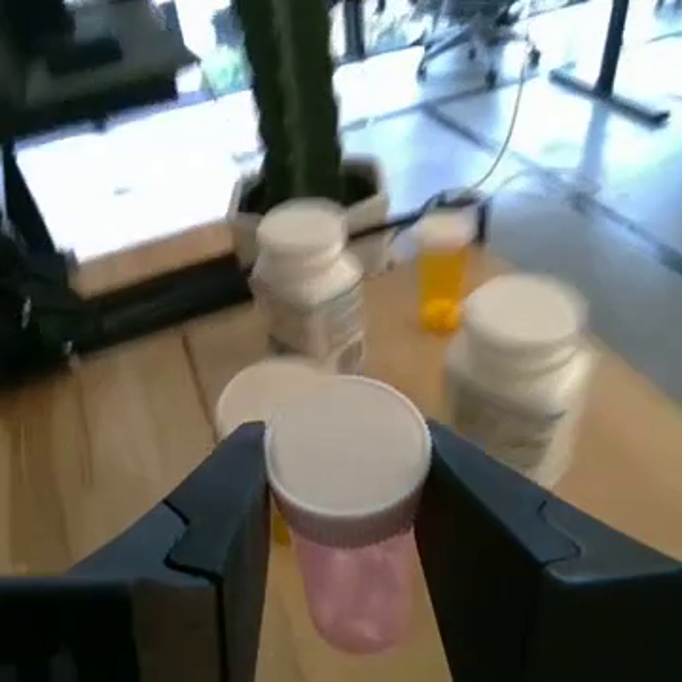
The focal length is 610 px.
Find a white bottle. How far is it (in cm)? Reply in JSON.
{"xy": [304, 273], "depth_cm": 27.9}
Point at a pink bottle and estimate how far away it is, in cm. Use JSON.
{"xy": [345, 436], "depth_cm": 9.2}
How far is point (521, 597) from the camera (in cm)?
6.3
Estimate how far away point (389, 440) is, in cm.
9.1
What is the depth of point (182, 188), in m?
2.729
